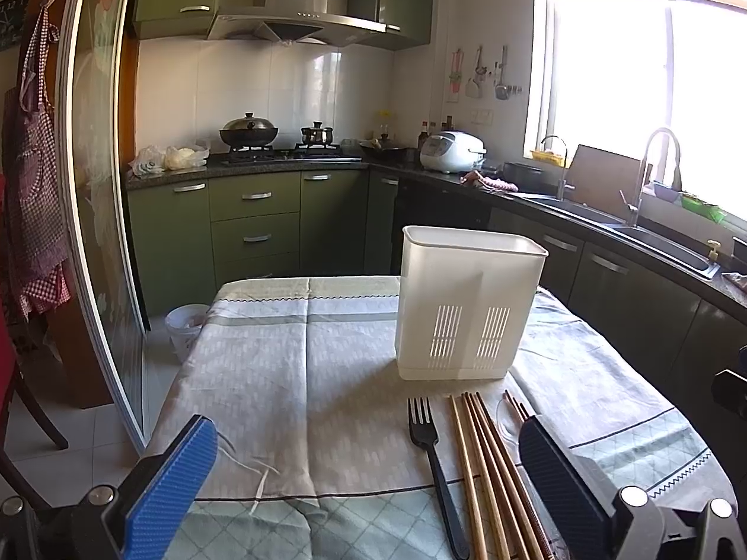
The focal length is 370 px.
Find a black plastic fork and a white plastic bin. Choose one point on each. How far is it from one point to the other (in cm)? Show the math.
Black plastic fork: at (423, 434), depth ≈ 32.1 cm
White plastic bin: at (469, 284), depth ≈ 33.6 cm
Gap across the image ≈ 14.5 cm
Depth gap = 33.6 - 32.1 = 1.5 cm
Straight-line distance = √(gap across the image² + depth gap²) = √(14.5² + 1.5²) = 14.6 cm
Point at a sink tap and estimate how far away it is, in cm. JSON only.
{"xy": [641, 175], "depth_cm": 100.1}
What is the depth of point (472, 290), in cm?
34.0
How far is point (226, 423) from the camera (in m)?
0.320
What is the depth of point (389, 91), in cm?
223.5
